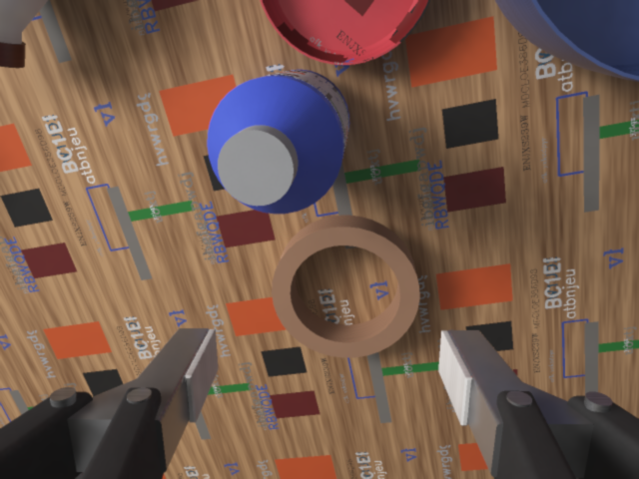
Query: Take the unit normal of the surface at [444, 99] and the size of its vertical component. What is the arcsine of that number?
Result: roughly 90 deg
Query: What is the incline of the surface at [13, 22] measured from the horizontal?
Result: roughly 72 deg
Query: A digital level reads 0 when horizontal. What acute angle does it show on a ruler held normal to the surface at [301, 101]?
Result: roughly 36 deg
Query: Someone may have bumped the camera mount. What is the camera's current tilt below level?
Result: roughly 68 deg
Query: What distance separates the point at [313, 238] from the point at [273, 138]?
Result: roughly 5.4 in
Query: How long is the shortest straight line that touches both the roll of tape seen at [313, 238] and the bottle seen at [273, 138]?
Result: roughly 1.4 in
